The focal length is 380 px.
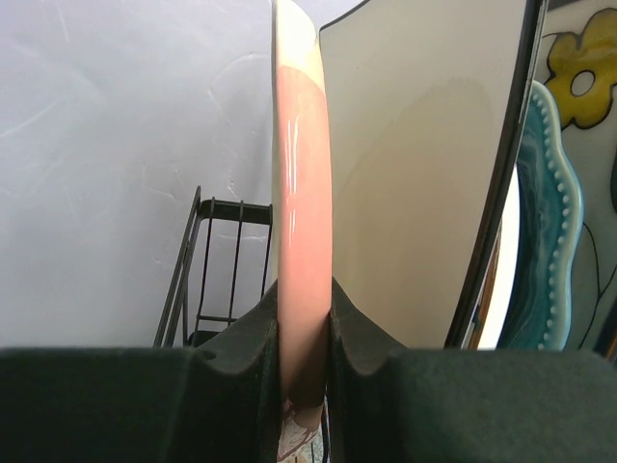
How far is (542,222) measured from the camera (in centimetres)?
13.1

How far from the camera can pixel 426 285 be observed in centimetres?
12.4

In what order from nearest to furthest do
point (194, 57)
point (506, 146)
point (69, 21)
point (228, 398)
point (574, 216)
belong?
point (228, 398), point (506, 146), point (574, 216), point (69, 21), point (194, 57)

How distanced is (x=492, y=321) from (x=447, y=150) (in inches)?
2.17

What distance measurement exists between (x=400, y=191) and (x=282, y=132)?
0.205ft

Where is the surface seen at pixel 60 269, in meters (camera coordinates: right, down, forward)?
(-0.243, 0.033, 0.367)

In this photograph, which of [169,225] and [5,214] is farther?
[169,225]

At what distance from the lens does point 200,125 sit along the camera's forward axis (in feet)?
1.10

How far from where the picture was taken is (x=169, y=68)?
298 millimetres

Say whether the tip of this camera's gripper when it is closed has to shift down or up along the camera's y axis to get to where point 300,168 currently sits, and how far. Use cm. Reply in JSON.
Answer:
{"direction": "up", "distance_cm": 3.7}

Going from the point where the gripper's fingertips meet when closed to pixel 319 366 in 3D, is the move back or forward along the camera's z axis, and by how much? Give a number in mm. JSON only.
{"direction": "back", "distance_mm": 49}

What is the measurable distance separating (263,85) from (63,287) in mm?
284

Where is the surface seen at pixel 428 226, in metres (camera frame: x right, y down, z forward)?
(0.040, -0.003, 0.125)

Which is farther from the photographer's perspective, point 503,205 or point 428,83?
point 428,83

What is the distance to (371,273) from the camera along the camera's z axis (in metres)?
0.16

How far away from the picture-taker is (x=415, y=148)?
5.37 inches

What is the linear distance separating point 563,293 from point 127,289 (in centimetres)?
40.7

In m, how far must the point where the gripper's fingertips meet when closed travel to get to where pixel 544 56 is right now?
0.15

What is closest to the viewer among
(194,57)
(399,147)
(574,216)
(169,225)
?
(574,216)

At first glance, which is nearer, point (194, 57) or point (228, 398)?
point (228, 398)

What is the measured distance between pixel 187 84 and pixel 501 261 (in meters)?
0.28

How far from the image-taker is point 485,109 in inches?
4.06

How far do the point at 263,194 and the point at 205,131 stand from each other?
0.309 feet

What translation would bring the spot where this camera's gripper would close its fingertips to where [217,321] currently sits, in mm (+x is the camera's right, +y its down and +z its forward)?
(-118, 92, 343)

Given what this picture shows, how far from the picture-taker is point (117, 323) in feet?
1.43

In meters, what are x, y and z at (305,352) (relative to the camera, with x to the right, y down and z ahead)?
(-0.001, 0.030, 0.099)

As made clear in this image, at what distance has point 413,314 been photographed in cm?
13.0
